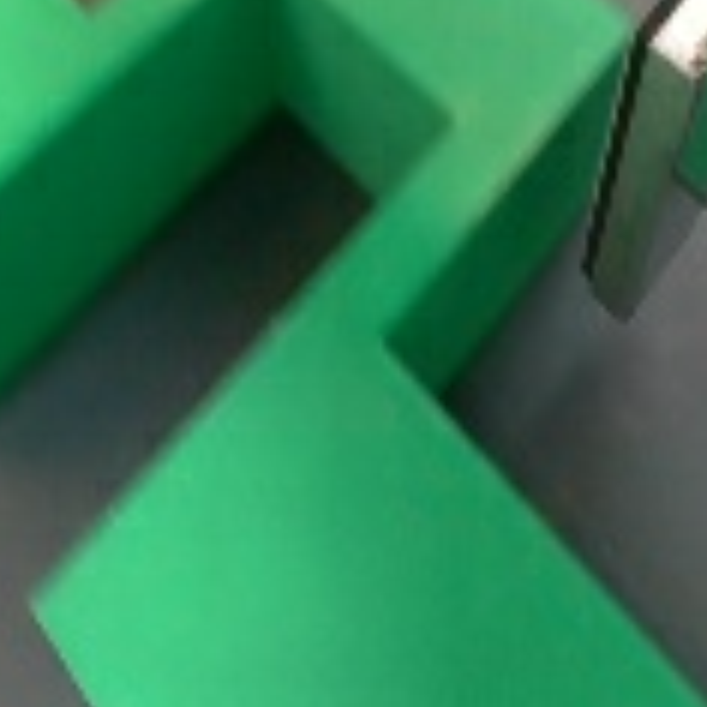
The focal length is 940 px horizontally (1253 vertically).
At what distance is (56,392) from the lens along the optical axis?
14.9 centimetres

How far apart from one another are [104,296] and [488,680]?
84 millimetres

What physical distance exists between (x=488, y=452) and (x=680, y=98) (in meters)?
0.050

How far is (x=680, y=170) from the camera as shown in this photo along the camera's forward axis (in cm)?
12.3

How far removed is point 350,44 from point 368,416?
0.050 metres

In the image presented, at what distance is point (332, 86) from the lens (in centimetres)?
15.2

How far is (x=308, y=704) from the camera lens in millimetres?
101

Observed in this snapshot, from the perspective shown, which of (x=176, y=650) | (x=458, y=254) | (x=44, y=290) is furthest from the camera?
(x=44, y=290)

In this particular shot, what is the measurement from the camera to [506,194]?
4.99 inches

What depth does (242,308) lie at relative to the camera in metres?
0.154

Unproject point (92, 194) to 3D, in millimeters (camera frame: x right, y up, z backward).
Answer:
(-40, 19, -144)

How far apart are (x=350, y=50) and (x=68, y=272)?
0.052m

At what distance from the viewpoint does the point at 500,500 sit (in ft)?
0.356

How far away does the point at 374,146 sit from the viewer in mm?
152

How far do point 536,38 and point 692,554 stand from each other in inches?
2.38

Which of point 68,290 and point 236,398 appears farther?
point 68,290

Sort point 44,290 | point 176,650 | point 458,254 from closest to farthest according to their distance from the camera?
point 176,650 < point 458,254 < point 44,290

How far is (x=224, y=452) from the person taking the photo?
0.112m

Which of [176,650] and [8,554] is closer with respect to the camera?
[176,650]

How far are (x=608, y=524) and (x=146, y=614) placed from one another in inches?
2.70

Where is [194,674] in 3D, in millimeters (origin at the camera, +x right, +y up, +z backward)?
(-17, -25, -102)

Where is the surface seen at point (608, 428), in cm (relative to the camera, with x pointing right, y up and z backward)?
(3.9, -0.8, -14.4)

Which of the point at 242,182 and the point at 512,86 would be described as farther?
the point at 242,182
